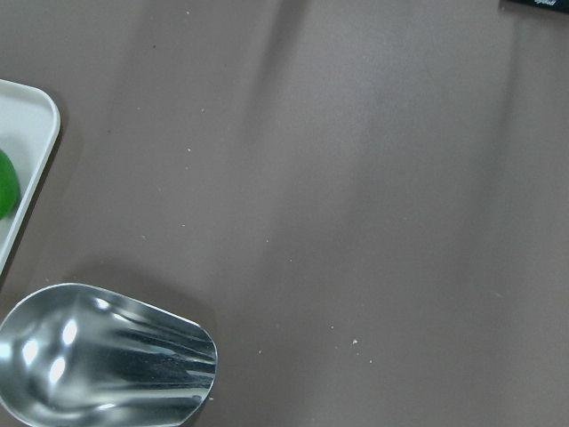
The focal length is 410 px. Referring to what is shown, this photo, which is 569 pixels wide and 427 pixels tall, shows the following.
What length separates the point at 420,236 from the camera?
1.035 feet

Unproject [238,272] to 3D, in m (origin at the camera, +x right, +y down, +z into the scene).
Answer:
(-0.037, 0.047, 0.323)

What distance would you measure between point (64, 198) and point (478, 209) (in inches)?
13.29

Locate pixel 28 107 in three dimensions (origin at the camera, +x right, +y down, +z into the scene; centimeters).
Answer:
(-23.0, -9.4, 36.7)

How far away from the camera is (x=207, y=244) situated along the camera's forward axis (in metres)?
0.33

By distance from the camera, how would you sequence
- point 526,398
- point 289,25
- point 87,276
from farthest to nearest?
point 289,25 → point 87,276 → point 526,398

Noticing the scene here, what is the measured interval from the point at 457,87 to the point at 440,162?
0.215 ft

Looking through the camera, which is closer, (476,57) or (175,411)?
(175,411)

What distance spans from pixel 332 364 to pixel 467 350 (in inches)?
3.86

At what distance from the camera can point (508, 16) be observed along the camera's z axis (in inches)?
13.53

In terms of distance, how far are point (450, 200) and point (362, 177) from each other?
0.07 metres

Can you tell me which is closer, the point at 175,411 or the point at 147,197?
the point at 175,411

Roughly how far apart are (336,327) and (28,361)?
0.22 m

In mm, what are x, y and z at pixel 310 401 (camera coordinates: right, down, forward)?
(18, 138, 300)

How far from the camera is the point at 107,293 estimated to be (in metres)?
0.30

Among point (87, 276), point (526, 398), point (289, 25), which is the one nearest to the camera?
point (526, 398)

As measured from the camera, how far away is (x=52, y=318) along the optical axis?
0.30m

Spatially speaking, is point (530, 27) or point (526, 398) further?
point (530, 27)

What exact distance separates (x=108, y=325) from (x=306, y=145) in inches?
8.18

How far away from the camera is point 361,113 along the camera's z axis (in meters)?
0.34

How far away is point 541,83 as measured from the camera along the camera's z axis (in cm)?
33.0

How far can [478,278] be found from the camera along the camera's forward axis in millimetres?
306

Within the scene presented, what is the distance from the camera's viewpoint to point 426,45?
0.34 meters
